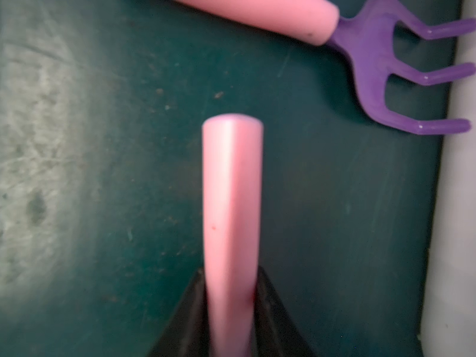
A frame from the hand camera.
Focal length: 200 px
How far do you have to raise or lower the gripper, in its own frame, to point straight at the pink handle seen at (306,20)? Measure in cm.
Up 10.5 centimetres.
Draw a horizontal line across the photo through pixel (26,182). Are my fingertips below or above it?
Below.
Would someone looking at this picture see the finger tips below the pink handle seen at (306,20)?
Yes.
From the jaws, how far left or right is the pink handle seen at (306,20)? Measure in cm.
Right 3.8 centimetres.
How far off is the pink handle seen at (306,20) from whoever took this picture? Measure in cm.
Around 9.6 centimetres.
